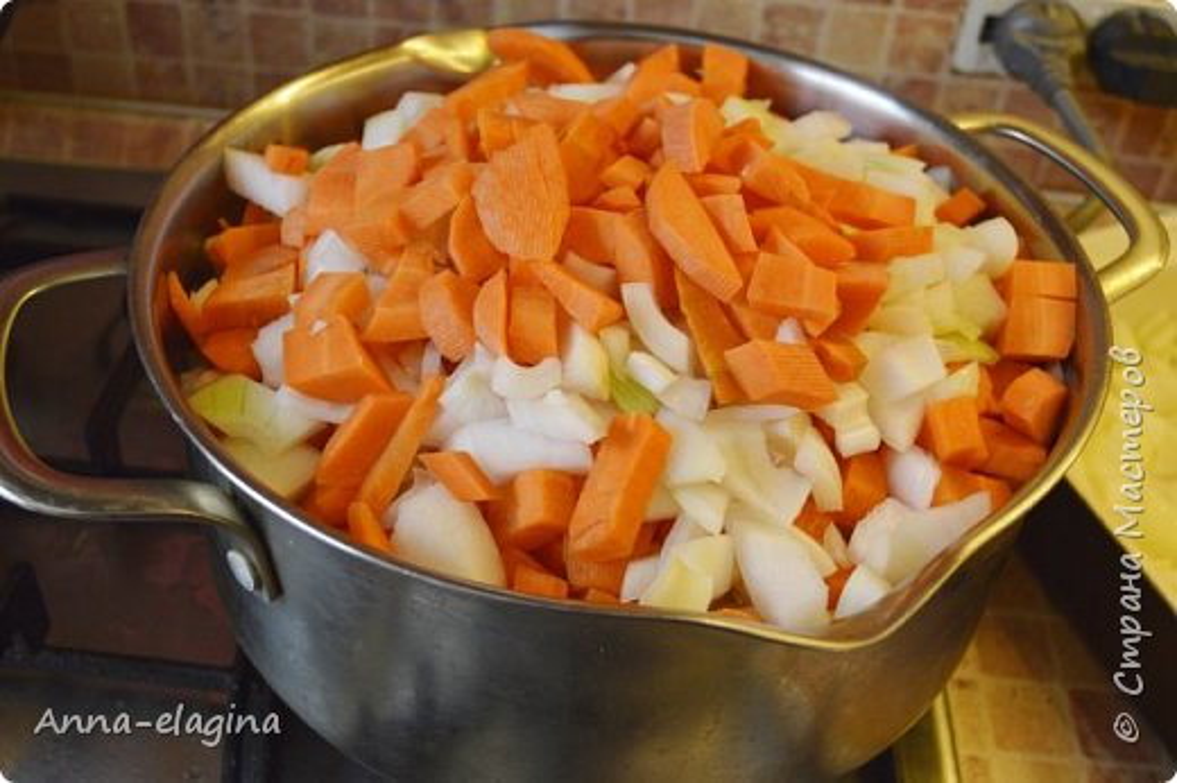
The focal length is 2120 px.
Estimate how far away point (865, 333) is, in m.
0.55
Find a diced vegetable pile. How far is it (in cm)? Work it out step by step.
Location: (630, 342)
Edges: (168, 288), (1064, 390)
Apparent size = sqrt((1064 - 168)**2 + (390 - 288)**2) = 902 px
Actual size ~ 22.6 cm
Distance = focal length * actual size / apparent size = 2120 * 22.6 / 902 = 53.1 cm
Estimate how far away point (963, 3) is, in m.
0.69
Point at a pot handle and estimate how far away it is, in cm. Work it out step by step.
Location: (1101, 186)
Edges: (960, 114), (1162, 268)
Apparent size = sqrt((1162 - 960)**2 + (268 - 114)**2) = 254 px
Actual size ~ 6.9 cm
Distance = focal length * actual size / apparent size = 2120 * 6.9 / 254 = 57.6 cm
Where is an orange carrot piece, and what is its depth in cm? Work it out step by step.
Location: (619, 489)
Edges: (578, 584), (648, 417)
Apparent size = sqrt((648 - 578)**2 + (584 - 417)**2) = 181 px
Actual size ~ 4.3 cm
Distance = focal length * actual size / apparent size = 2120 * 4.3 / 181 = 50.4 cm
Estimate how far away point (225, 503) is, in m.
0.48
